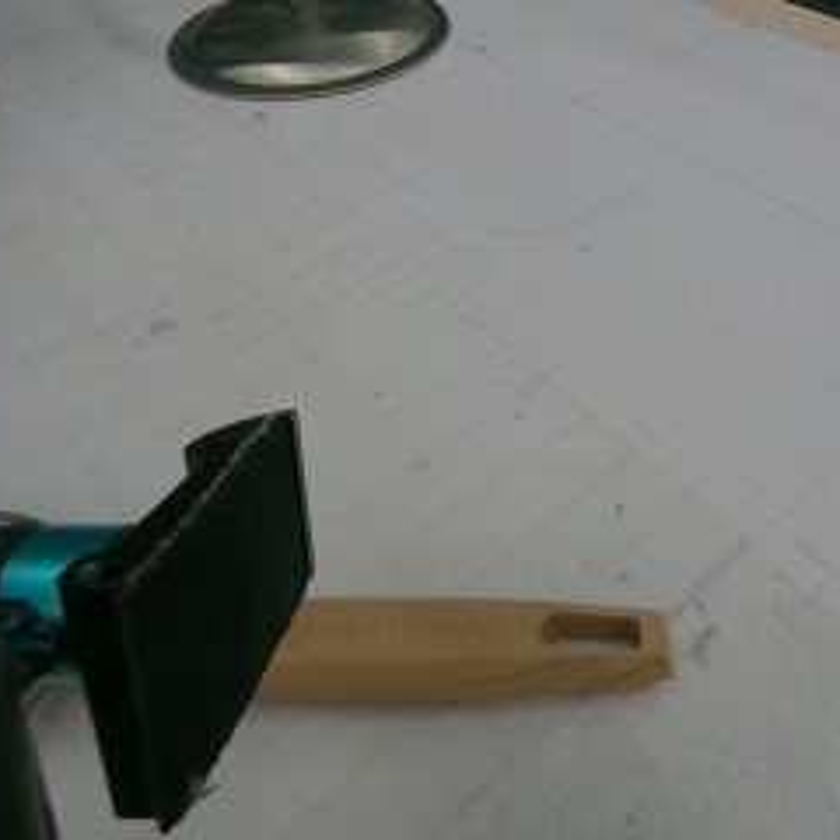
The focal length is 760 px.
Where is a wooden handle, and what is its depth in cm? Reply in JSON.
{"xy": [372, 649], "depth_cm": 16.1}
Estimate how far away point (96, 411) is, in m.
0.230
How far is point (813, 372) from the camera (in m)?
0.234
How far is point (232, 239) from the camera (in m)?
0.288
